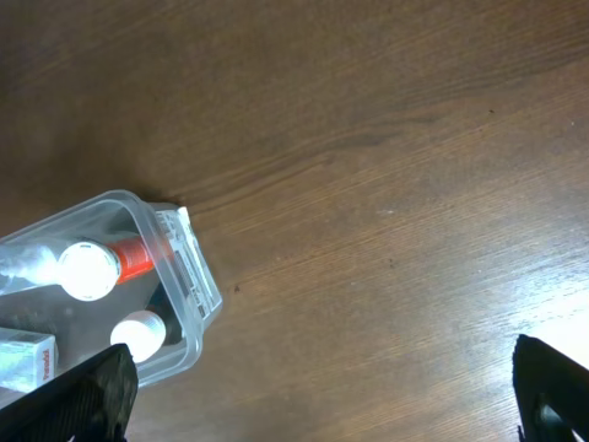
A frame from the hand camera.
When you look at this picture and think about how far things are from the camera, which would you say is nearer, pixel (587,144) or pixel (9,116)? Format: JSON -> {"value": "pixel (587,144)"}
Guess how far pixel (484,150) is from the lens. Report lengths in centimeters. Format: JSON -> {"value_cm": 33.0}
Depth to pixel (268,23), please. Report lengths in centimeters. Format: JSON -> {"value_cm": 34.4}
